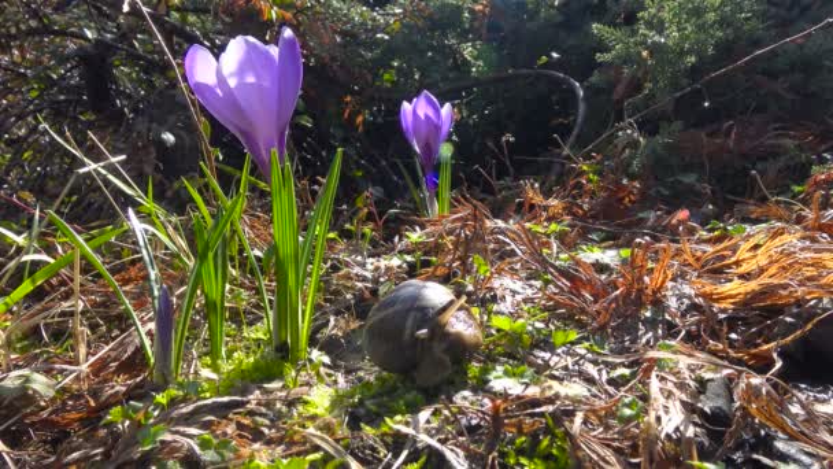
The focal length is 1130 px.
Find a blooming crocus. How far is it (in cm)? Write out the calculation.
Position in the image: (250, 89)
Edge pixels: (226, 47), (284, 154)
Span in pixels = √((284 - 226)² + (154 - 47)²) = 122 px
Physical span ≈ 3.9 cm
Distance = focal length · physical span / span in pixels = 1130 · 3.9 / 122 = 36.1 cm
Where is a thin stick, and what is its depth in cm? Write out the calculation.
Position in the image: (77, 320)
Edge pixels: (76, 250), (82, 387)
Span in pixels = √((82 - 76)² + (387 - 250)²) = 137 px
Physical span ≈ 4.3 cm
Distance = focal length · physical span / span in pixels = 1130 · 4.3 / 137 = 35.5 cm
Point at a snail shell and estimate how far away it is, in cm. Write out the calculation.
Position in the image: (421, 331)
Edge pixels: (365, 333), (480, 329)
Span in pixels = √((480 - 365)² + (333 - 329)²) = 115 px
Physical span ≈ 3.6 cm
Distance = focal length · physical span / span in pixels = 1130 · 3.6 / 115 = 35.4 cm
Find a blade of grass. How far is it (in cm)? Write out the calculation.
Position in the image: (319, 244)
Edge pixels: (300, 357), (339, 148)
Span in pixels = √((339 - 300)² + (357 - 148)²) = 213 px
Physical span ≈ 7.1 cm
Distance = focal length · physical span / span in pixels = 1130 · 7.1 / 213 = 37.7 cm
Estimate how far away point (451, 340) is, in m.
0.35
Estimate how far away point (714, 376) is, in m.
0.35
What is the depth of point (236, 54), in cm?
35.7
